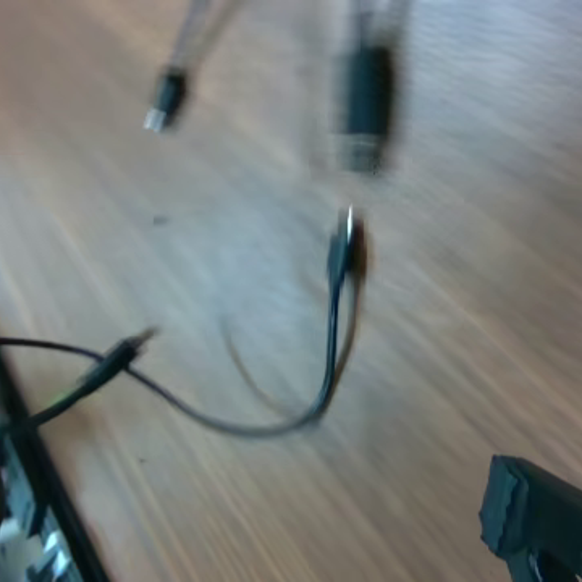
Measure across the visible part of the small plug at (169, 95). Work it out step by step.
Actual size ≈ 3.4 cm
Edges: (156, 132), (180, 69)
Apparent size = √((180 - 156)² + (132 - 69)²) = 67 px
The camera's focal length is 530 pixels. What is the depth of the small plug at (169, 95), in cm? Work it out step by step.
Depth = focal length × actual size / apparent size = 530 × 3.4 / 67 = 26.9 cm
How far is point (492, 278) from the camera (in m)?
0.155
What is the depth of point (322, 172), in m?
0.197
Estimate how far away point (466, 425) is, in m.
0.168
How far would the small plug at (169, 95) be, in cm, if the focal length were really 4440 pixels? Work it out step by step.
Depth = focal length × actual size / apparent size = 4440 × 3.4 / 67 = 225.3 cm
